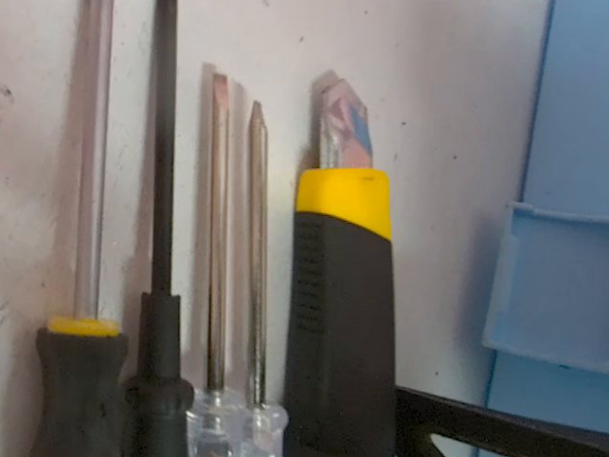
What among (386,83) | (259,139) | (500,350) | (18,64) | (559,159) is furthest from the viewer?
(559,159)

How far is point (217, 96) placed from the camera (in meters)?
0.157

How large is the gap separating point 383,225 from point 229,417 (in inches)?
2.70

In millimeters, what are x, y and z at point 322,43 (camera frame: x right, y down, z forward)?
(3, -49, 189)

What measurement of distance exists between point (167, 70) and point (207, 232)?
0.127 feet

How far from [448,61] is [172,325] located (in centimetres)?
14.6

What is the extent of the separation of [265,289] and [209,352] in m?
0.025

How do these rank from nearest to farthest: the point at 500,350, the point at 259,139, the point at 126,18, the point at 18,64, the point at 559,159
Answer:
the point at 18,64, the point at 126,18, the point at 259,139, the point at 500,350, the point at 559,159

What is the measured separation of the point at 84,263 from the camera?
12.8 centimetres

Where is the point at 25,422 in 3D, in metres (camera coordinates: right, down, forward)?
(-0.056, 0.038, 0.121)

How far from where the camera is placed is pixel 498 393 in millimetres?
272

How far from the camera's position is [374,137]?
8.34 inches

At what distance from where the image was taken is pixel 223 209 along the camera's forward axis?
0.162 meters

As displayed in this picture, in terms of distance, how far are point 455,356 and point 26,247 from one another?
17.6 centimetres

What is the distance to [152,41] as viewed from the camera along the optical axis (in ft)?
0.464

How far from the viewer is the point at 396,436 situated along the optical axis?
21.4 centimetres

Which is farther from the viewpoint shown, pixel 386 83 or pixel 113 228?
pixel 386 83

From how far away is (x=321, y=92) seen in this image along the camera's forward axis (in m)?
0.191

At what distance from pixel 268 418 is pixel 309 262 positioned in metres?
0.039

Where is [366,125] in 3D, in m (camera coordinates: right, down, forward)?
(0.015, -0.027, 0.195)

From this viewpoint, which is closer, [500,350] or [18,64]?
[18,64]

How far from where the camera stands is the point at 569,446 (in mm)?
195

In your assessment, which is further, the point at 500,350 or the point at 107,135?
the point at 500,350
